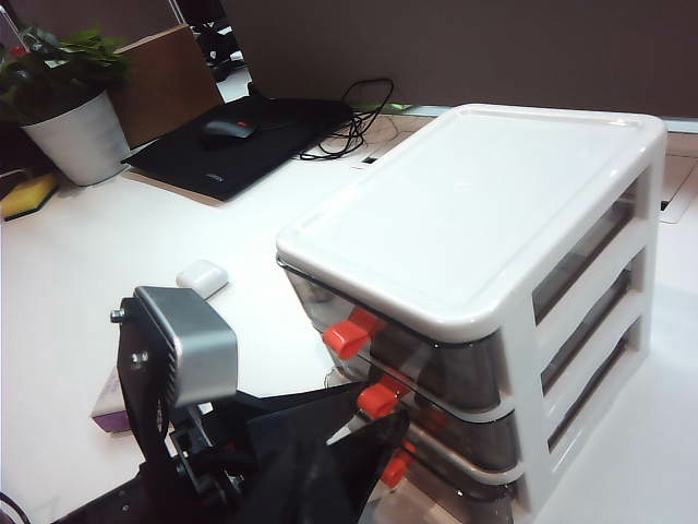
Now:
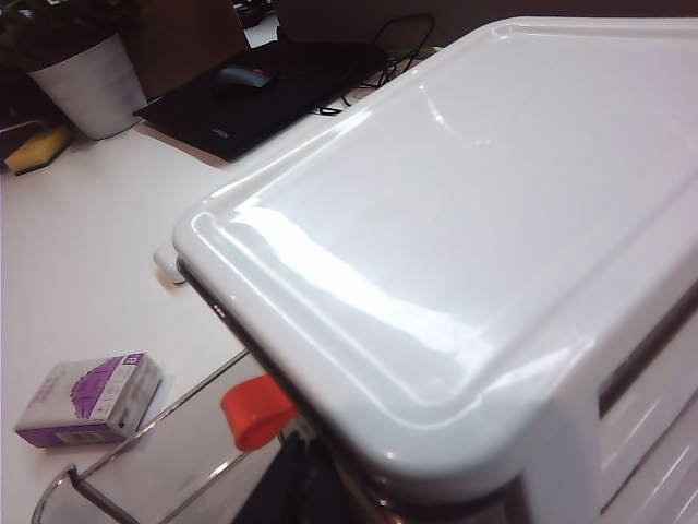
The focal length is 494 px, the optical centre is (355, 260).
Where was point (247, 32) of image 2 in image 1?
[219, 87]
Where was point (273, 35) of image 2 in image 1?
[244, 90]
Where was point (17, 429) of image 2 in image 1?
[94, 415]
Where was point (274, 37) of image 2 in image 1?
[245, 92]
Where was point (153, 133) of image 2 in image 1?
[141, 179]
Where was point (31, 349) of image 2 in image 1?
[71, 365]
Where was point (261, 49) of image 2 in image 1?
[236, 104]
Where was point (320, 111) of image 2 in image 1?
[300, 157]
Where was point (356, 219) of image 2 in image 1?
[390, 228]
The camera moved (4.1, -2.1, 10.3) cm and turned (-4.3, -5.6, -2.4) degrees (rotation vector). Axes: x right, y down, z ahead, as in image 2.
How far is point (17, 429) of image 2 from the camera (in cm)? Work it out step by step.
Match in image 1: (94, 415)
Lens distortion: small
Corrected for the turn = (94, 415) rotated by (4.3, 5.6, 2.4) degrees = (152, 360)
Parallax in x = 152 - 17 = 135 px
Pixels from centre = 152 - 355 = -203 px
Depth = (focal length * move right - pixels from centre * move ahead) / parallax = (494 * 4.1 - (-203) * 10.3) / 135 = (2025.4 - (-2090.9)) / 135 = 4116.3 / 135 = 30.5 cm
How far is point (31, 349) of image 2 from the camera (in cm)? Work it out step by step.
Match in image 1: (71, 365)
Lens distortion: small
Corrected for the turn = (71, 365) rotated by (4.3, 5.6, 2.4) degrees = (132, 312)
Parallax in x = 132 - 31 = 101 px
Pixels from centre = 132 - 355 = -223 px
Depth = (focal length * move right - pixels from centre * move ahead) / parallax = (494 * 4.1 - (-223) * 10.3) / 101 = (2025.4 - (-2296.9)) / 101 = 4322.3 / 101 = 42.8 cm
